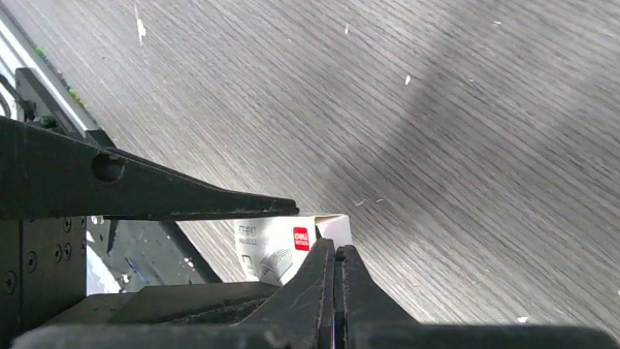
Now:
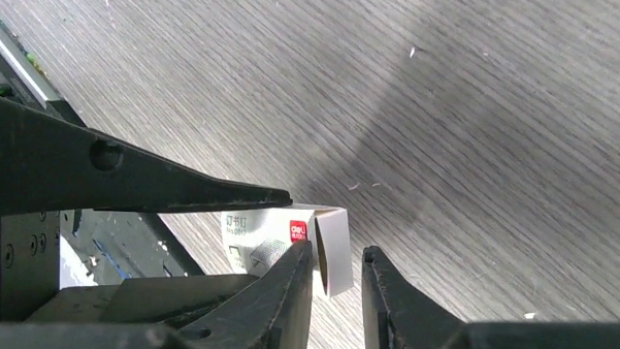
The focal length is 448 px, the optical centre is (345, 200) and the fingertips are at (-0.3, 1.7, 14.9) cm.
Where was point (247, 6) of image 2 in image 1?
[263, 42]
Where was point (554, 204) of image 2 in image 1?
[539, 215]
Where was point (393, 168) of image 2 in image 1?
[394, 185]
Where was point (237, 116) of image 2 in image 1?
[255, 140]
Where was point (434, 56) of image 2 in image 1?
[427, 83]
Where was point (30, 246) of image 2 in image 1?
[54, 254]
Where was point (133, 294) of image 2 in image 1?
[146, 299]
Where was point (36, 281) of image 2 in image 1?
[62, 287]
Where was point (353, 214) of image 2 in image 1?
[360, 228]
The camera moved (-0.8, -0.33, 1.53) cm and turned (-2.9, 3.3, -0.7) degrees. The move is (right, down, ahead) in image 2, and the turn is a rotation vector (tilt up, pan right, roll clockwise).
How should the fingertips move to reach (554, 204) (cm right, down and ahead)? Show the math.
Same point in image 1: (539, 215)
Lens distortion: small
Without the rotation = (539, 215) rotated by (2.9, -3.3, 0.7) degrees = (509, 194)
Parallax in x = 509 - 554 = -45 px
Pixels from centre = 509 - 345 = 164 px
Depth = (focal length · move right - pixels from centre · move ahead) / parallax = (448 · (-0.8) - 164 · 1.53) / (-45) = (-358.4 - 250.92) / (-45) = -609.32 / (-45) = 13.5 cm
Right of the camera = (x - centre x) · depth / focal length = (554 - 345) · 13.5 / 448 = 6.3 cm
Down from the camera = (y - centre y) · depth / focal length = (204 - 200) · 13.5 / 448 = 0.1 cm
From the fingertips = (right, down, depth) - fingertips = (6.3, 0.1, 13.5) - (-0.3, 1.7, 14.9) = (6.6, -1.6, -1.4) cm
Between the fingers? no
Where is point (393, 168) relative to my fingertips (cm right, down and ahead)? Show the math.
Same point in image 1: (394, 185)
Lens distortion: small
Without the rotation = (394, 185) rotated by (2.9, -3.3, 0.7) degrees = (368, 163)
Parallax in x = 368 - 393 = -25 px
Pixels from centre = 368 - 345 = 23 px
Depth = (focal length · move right - pixels from centre · move ahead) / parallax = (448 · (-0.8) - 23 · 1.53) / (-25) = (-358.4 - 35.19) / (-25) = -393.59 / (-25) = 15.7 cm
Right of the camera = (x - centre x) · depth / focal length = (393 - 345) · 15.7 / 448 = 1.7 cm
Down from the camera = (y - centre y) · depth / focal length = (168 - 200) · 15.7 / 448 = -1.1 cm
From the fingertips = (right, down, depth) - fingertips = (1.7, -1.1, 15.7) - (-0.3, 1.7, 14.9) = (2.0, -2.8, 0.8) cm
Between the fingers? no
